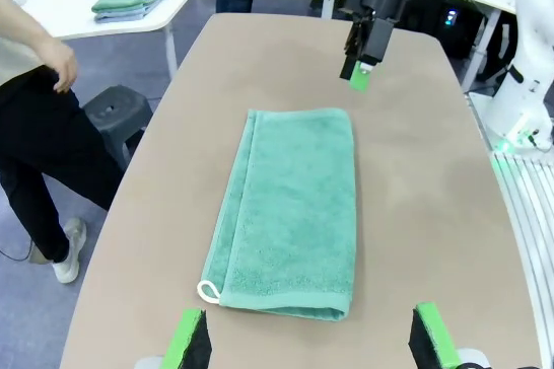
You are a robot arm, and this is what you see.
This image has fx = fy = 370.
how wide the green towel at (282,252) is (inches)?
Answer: 7.0 in, roughly.
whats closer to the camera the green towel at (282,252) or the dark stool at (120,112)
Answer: Pretty sure it's the green towel.
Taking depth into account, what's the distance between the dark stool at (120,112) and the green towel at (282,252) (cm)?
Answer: Around 118.0 cm.
